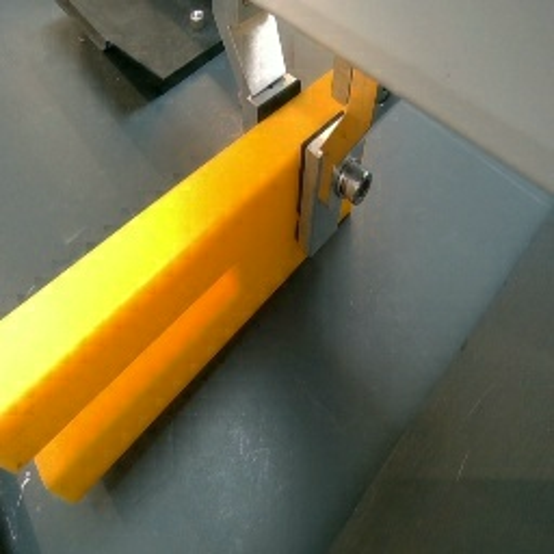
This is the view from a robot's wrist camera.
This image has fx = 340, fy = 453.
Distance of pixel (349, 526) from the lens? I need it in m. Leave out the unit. 0.109
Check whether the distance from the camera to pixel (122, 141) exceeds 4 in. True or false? true
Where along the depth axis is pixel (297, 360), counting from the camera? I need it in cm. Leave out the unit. 14.4
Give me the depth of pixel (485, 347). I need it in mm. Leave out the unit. 128
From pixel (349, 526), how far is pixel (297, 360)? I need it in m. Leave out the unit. 0.051
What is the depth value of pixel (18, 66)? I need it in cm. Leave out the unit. 24.2
